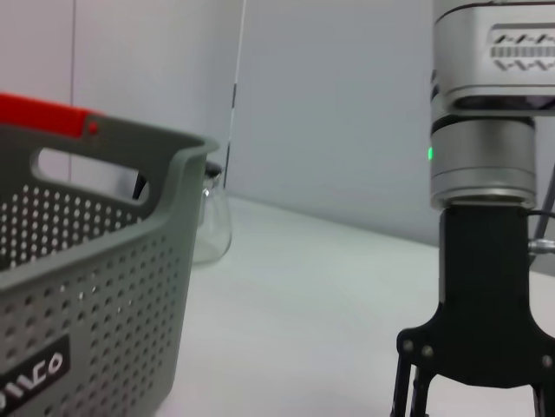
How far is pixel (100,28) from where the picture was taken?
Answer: about 588 millimeters
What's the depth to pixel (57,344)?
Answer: about 240 millimeters
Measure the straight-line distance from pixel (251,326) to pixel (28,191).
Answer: about 228 millimeters
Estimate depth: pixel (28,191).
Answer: about 437 millimeters
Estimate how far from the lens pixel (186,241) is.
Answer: about 343 millimeters
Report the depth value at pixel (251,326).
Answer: about 498 millimeters
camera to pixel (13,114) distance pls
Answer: about 426 millimeters
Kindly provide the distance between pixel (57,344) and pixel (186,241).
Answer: about 118 millimeters
